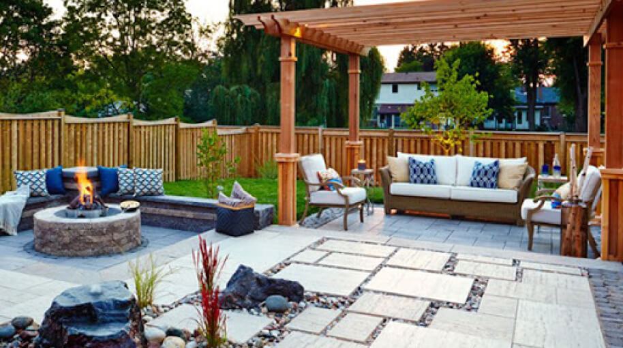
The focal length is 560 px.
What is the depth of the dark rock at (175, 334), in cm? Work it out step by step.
Opposite edges: (165, 332), (185, 337)
Real span ≈ 13.2 cm
Span in the image = √((185 - 165)² + (337 - 332)²) = 21 px
Depth = focal length × real span / span in the image = 560 × 13.2 / 21 = 352.0 cm
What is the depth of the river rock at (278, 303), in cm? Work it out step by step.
Opposite edges: (264, 303), (289, 304)
Real span ≈ 19.0 cm
Span in the image = √((289 - 264)² + (304 - 303)²) = 25 px
Depth = focal length × real span / span in the image = 560 × 19.0 / 25 = 425.6 cm
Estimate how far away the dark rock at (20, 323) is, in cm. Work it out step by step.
Opposite edges: (10, 322), (33, 322)
Real span ≈ 15.3 cm
Span in the image = 33 - 10 = 23 px
Depth = focal length × real span / span in the image = 560 × 15.3 / 23 = 372.5 cm
